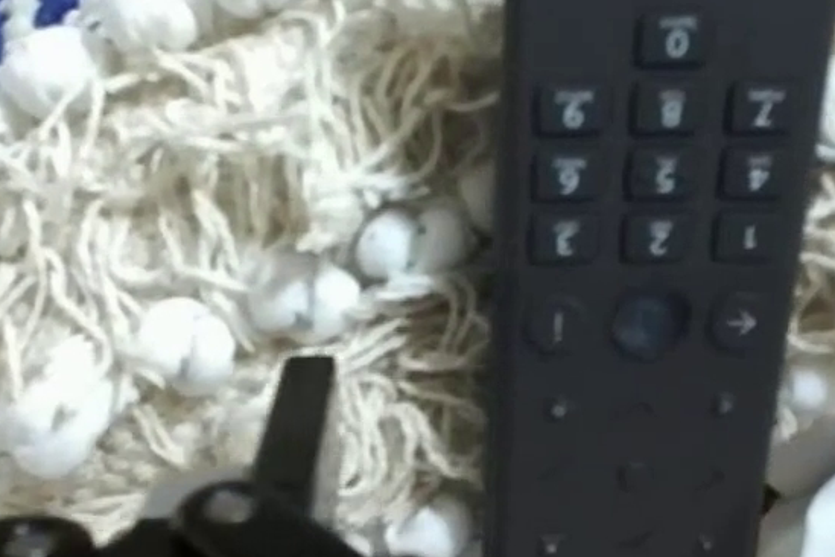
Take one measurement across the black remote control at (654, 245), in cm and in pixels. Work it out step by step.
Physical span ≈ 4.4 cm
Edges: (495, 238), (799, 252)
Span in the image = sqrt((799 - 495)^2 + (252 - 238)^2) = 304 px
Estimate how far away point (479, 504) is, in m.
0.19
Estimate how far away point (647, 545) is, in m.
0.18
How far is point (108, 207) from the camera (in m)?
0.18
